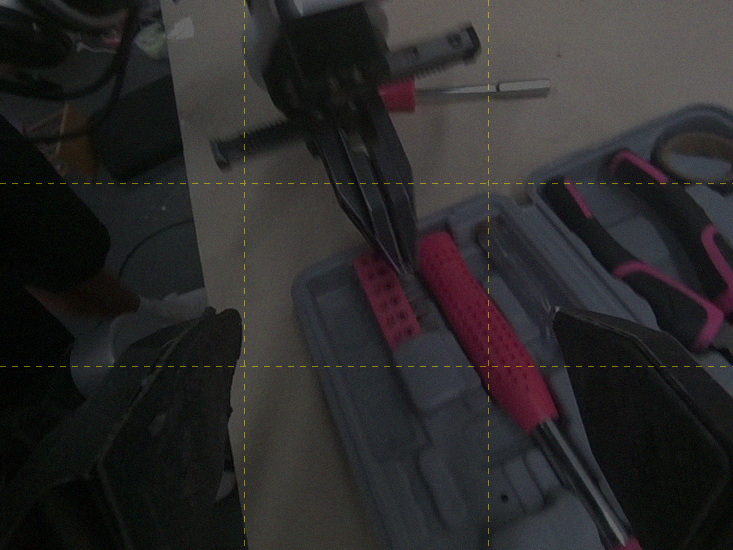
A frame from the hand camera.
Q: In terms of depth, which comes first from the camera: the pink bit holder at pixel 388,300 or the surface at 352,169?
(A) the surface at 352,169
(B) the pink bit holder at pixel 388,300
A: A
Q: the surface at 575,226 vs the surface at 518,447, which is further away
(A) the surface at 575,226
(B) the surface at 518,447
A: A
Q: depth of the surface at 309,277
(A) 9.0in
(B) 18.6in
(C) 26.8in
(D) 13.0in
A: A
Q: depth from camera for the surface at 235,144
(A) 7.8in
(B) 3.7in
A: A
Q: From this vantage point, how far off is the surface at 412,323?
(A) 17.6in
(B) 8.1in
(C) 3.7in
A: B
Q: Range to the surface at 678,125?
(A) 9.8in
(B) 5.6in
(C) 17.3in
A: A
